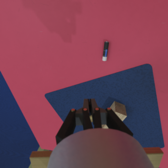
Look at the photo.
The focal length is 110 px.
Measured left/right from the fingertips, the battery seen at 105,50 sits 0.045 metres to the right.
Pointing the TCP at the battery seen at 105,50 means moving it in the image up.
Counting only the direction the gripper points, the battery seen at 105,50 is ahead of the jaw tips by 0.115 metres.
